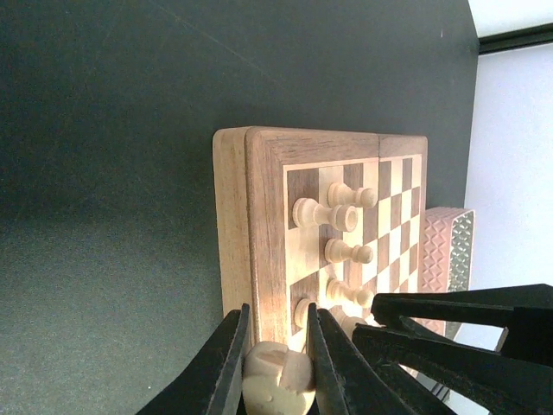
Operator: distance from camera to pixel (54, 24), in millimeters?
Robot: 109
Operator: distance from camera to pixel (532, 239), in millimeters?
Robot: 684
Operator: distance from camera to pixel (70, 391), in millimeters?
Robot: 121
Operator: distance from camera to pixel (474, 190), in millimeters?
Robot: 755
